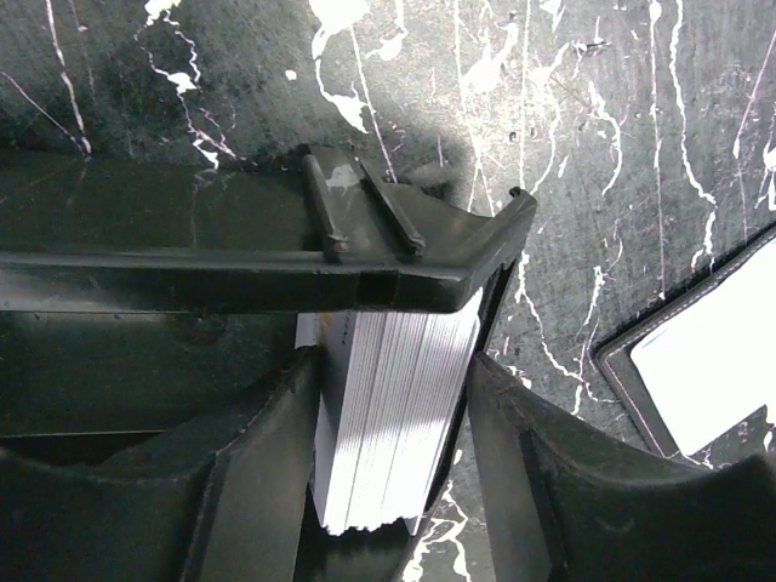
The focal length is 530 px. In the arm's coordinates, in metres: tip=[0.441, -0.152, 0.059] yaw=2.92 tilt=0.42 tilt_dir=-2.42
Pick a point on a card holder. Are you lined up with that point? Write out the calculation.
Card holder: pixel (608, 352)
Going straight down, the gripper lands at: (391, 358)
Offset right in the picture ≈ 0.103 m
Offset up in the picture ≈ -0.042 m
Picture right, in the arm's axes = (cos(yaw), sin(yaw)) = (cos(2.92), sin(2.92)) = (-0.976, 0.220)
Picture up, in the arm's axes = (-sin(yaw), cos(yaw)) = (-0.220, -0.976)
Move = offset right · picture right + offset up · picture up = 0.103 · (-0.976, 0.220) + (-0.042) · (-0.220, -0.976) = (-0.091, 0.064) m
Goal = tip + move = (0.441, -0.152) + (-0.091, 0.064) = (0.350, -0.088) m
Length of the move = √((-0.091)² + 0.064²) = 0.111 m
Lined up (within 0.02 m)? 0.111 ≥ 0.02, so no
